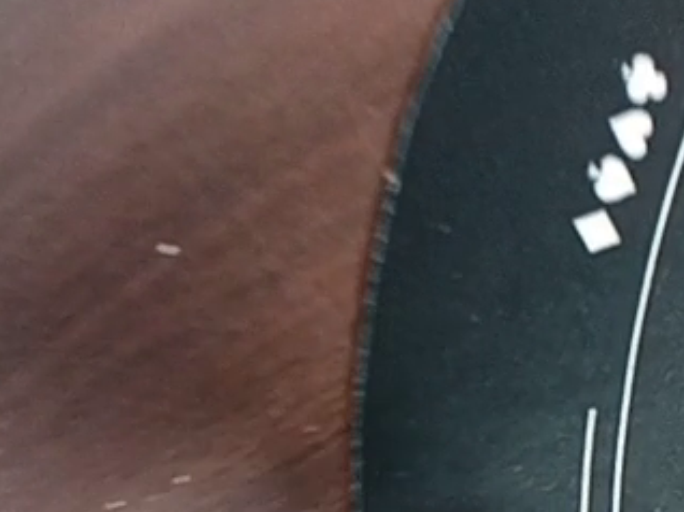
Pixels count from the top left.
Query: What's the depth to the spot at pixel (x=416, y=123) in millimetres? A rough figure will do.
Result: approximately 134 millimeters
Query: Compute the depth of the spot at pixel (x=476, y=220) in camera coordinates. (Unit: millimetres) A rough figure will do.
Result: approximately 133 millimeters
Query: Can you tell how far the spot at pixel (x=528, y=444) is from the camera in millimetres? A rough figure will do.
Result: approximately 133 millimeters
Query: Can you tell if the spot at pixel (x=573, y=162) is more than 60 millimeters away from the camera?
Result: yes
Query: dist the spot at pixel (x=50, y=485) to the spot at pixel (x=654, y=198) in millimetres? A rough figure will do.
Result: approximately 136 millimeters
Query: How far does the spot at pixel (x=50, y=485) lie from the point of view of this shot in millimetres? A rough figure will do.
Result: approximately 137 millimeters
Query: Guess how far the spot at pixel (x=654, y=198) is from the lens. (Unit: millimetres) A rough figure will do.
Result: approximately 133 millimeters
